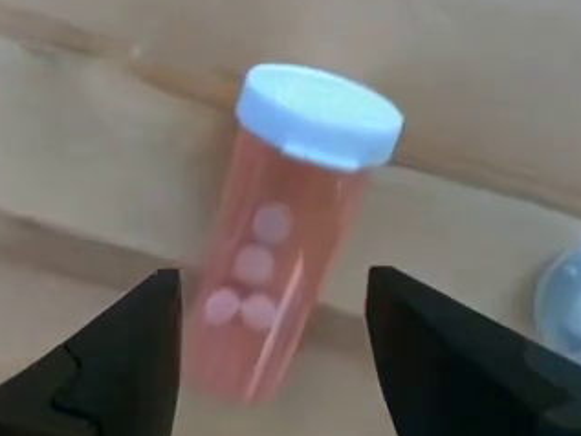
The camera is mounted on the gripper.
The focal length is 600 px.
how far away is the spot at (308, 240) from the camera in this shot I'd say 120 mm.
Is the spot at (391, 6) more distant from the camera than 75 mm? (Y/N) Y.
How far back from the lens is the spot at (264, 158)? Maybe 112 mm.
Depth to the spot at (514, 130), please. Depth: 118 mm.
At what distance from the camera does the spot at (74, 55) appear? That's 108 mm.
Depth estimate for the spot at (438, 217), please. Roughly 126 mm.
